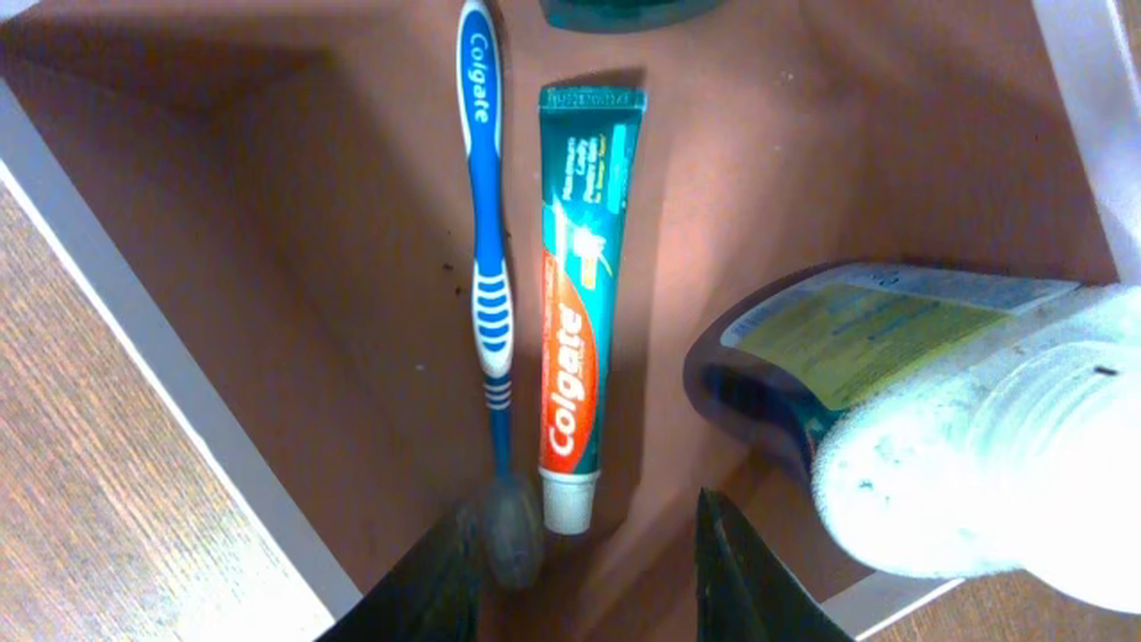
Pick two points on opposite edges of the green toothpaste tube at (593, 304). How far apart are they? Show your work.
Actual size: about 13.5 cm
Edge pixels: (593, 88), (593, 500)
Size in pixels = 500 - 88 = 412 px
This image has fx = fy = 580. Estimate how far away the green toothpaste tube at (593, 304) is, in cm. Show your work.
Depth = focal length * actual size / size in pixels = 580 * 13.5 / 412 = 19.0 cm
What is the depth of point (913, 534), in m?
0.113
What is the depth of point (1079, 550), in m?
0.091
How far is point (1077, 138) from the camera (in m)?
0.127
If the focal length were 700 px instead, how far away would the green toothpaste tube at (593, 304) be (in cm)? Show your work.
Depth = focal length * actual size / size in pixels = 700 * 13.5 / 412 = 22.9 cm
